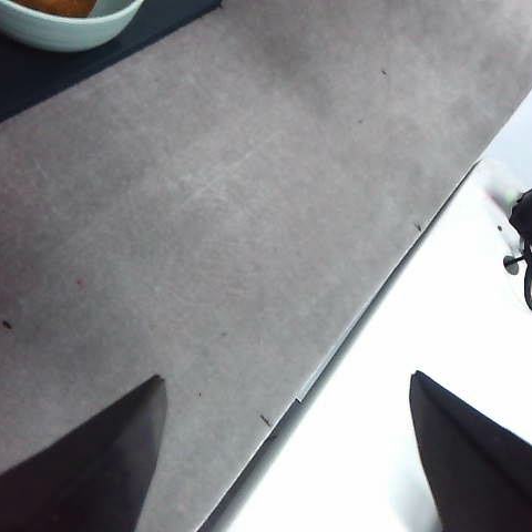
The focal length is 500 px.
would 40 centimetres of forward travel leave the gripper short of the bowl at (41, 30) no
How big is the sideways gap from the hand to the bowl at (41, 30), and which way, in centimetres? Just the number. Positive means left. 13.9
Homework: in the wrist camera image, how far above or below the gripper axis is the bowl at (41, 30), in centimetres? Just the number. Positive means down. -9.6
